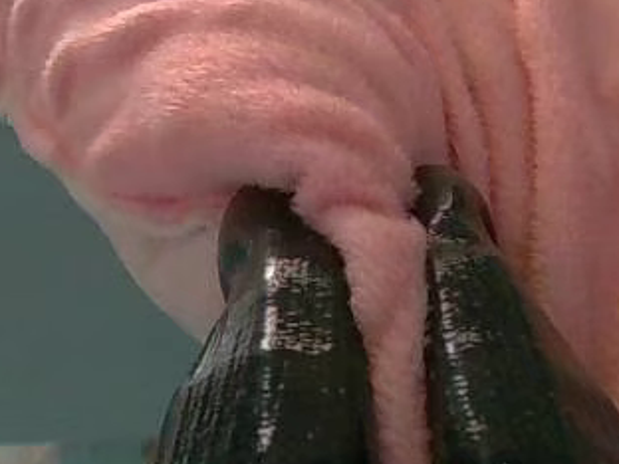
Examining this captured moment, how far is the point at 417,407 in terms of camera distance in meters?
0.065

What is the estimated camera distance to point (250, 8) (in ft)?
0.333

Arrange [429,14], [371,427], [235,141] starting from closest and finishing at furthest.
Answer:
[371,427]
[235,141]
[429,14]

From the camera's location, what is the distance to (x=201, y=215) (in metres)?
0.101

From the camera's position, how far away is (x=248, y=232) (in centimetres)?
8.0

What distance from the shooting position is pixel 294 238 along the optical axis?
7.6 cm

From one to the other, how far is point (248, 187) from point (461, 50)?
49 mm

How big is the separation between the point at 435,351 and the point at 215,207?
0.041 metres

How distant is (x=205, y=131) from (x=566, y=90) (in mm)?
55

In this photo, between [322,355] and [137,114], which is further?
[137,114]

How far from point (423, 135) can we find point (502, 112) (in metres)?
0.018

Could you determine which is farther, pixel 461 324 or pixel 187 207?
pixel 187 207

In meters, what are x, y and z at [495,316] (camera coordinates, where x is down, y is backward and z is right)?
(0.007, -0.067, 0.015)

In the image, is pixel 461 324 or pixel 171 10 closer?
pixel 461 324

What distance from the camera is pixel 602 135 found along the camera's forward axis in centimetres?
11.2

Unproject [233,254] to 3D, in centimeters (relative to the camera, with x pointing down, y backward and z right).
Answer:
(0.2, -8.1, -0.8)

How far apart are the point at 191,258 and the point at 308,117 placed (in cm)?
3.6

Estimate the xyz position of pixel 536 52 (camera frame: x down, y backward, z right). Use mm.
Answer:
(-27, -120, 35)

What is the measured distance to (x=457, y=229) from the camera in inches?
3.06

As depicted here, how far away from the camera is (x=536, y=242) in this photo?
100mm

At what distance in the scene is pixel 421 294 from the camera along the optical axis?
7.0 centimetres

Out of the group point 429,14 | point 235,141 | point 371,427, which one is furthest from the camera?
point 429,14
